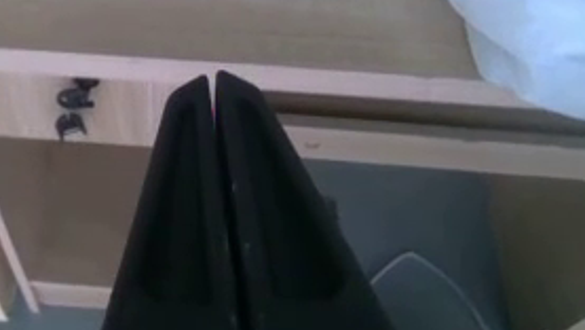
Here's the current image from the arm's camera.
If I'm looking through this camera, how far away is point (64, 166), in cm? about 97.0 centimeters
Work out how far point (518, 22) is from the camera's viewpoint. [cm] about 44.2 centimeters
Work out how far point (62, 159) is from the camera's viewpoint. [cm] about 97.7 centimeters
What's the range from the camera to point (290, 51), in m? about 0.466 meters
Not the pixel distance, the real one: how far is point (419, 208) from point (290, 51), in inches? about 29.1 inches
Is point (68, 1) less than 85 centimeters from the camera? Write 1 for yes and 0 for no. 1
